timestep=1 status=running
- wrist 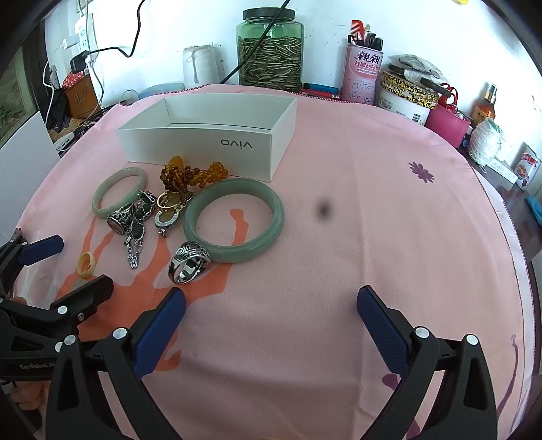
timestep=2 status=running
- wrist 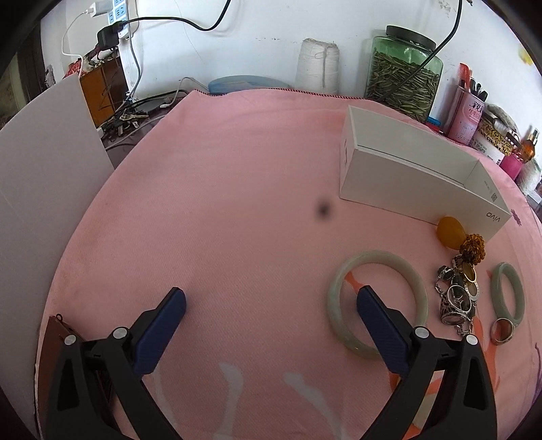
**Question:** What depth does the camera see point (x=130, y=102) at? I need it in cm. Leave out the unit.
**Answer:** 36.9

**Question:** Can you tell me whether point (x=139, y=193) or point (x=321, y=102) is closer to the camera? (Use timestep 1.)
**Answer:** point (x=139, y=193)

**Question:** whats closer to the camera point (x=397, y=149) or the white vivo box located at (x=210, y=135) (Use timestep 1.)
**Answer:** white vivo box located at (x=210, y=135)

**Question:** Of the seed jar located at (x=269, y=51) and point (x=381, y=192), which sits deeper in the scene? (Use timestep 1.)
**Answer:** seed jar located at (x=269, y=51)

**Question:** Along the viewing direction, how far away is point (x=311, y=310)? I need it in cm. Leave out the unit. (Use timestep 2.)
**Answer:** 10.9

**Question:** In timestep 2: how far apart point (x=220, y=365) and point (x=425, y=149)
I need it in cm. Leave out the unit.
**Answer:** 27.2

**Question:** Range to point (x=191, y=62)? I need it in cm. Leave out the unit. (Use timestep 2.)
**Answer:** 29.8

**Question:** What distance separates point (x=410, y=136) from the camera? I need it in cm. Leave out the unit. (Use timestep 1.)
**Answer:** 23.9

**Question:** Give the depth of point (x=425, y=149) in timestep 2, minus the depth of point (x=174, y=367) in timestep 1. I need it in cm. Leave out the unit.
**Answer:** 8.9

